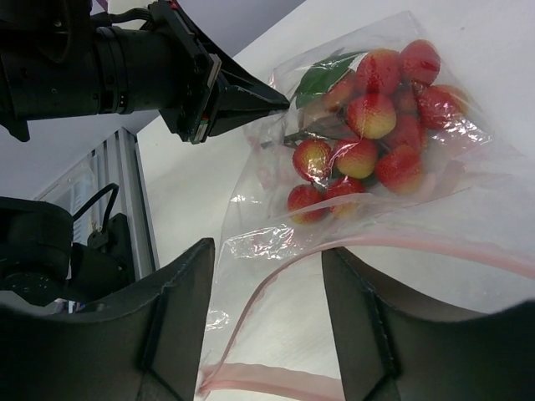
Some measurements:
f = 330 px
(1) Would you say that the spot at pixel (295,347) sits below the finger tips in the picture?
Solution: yes
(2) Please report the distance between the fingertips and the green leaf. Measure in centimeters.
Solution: 20.6
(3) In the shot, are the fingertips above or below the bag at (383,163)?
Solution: below
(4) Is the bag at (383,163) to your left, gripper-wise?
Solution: no
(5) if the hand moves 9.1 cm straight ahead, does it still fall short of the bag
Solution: yes
